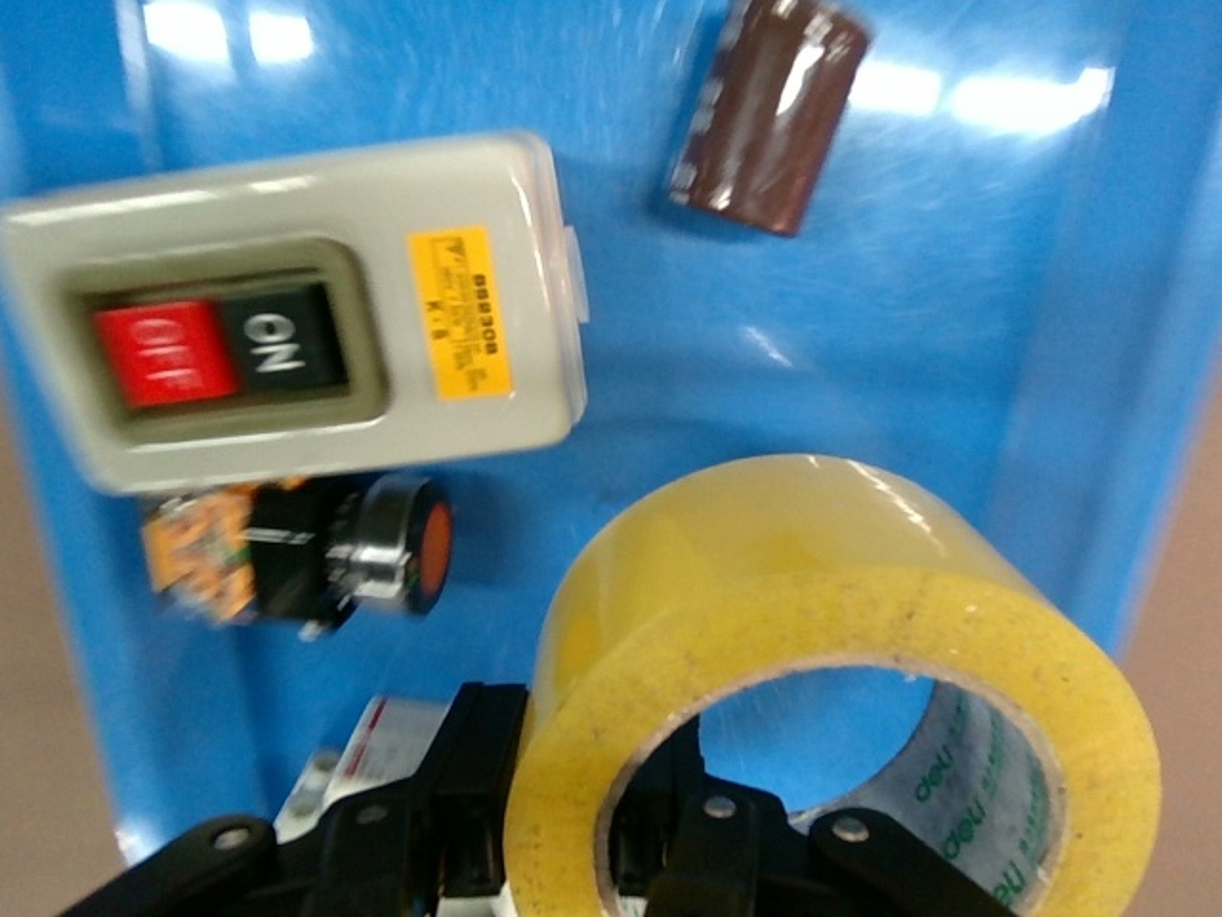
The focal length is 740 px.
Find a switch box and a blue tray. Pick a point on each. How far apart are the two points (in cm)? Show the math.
Switch box: at (363, 310), depth ≈ 13.1 cm
Blue tray: at (986, 319), depth ≈ 18.3 cm
Difference across the image ≈ 13.7 cm
Depth difference = 18.3 − 13.1 = 5.2 cm
Total distance = √(difference across the image² + depth difference²) = √(13.7² + 5.2²) = 14.7 cm
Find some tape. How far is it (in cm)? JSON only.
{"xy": [757, 572], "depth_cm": 9.8}
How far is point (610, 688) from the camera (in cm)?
10.1
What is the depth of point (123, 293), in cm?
13.0
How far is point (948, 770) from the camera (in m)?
0.148
